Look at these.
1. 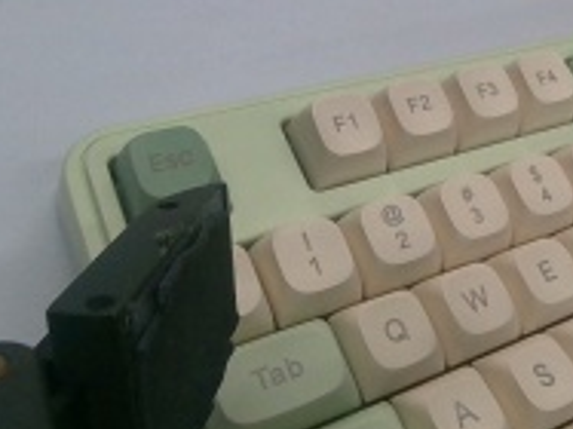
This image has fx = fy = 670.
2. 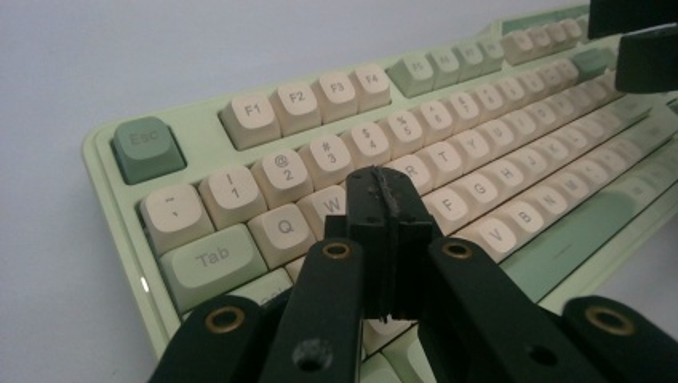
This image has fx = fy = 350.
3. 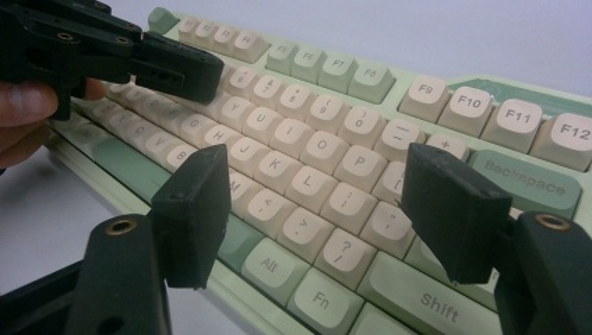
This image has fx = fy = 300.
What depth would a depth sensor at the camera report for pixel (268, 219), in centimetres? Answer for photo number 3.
12.4
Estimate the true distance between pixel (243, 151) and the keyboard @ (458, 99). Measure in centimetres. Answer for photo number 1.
5.1
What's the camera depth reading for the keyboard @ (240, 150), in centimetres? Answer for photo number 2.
13.0
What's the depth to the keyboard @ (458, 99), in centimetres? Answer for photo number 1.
15.3
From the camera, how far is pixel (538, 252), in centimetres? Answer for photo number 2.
13.5
